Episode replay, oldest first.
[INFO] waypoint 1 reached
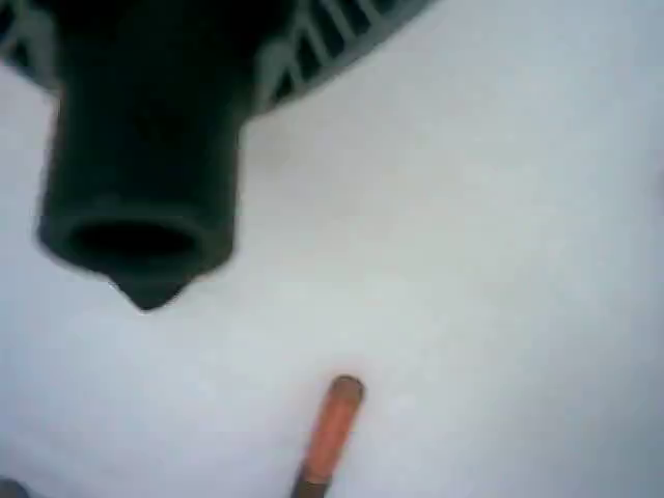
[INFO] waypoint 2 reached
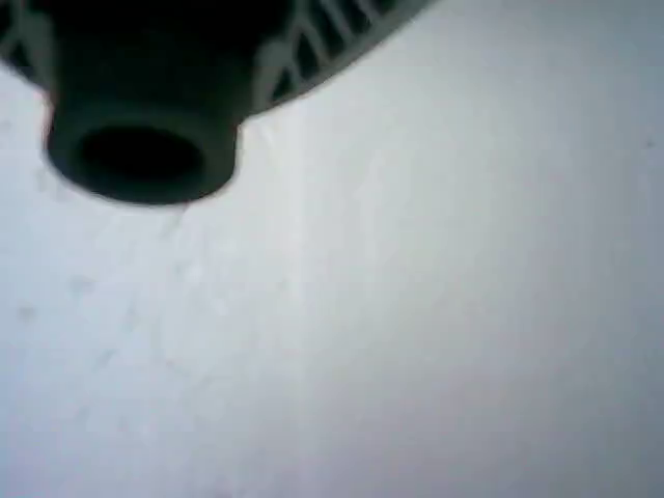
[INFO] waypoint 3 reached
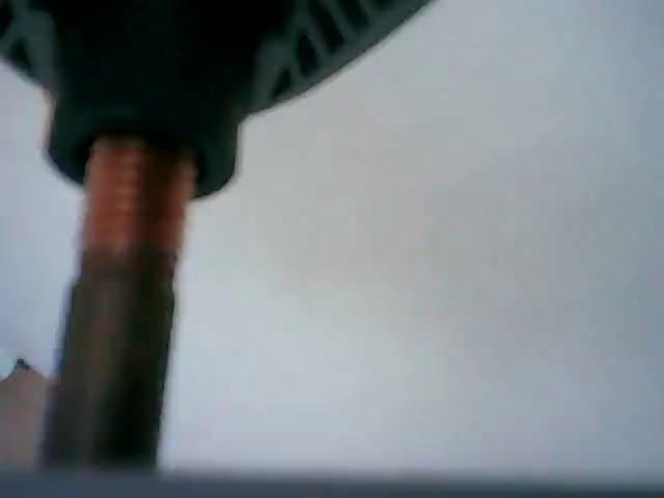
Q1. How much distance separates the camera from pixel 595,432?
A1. 269 mm

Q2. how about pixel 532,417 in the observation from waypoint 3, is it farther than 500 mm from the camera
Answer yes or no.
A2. no

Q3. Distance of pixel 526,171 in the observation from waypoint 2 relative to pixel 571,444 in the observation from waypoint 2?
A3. 152 mm

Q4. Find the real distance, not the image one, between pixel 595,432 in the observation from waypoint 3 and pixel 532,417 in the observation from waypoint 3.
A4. 36 mm

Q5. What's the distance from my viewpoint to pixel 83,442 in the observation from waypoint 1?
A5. 202 mm

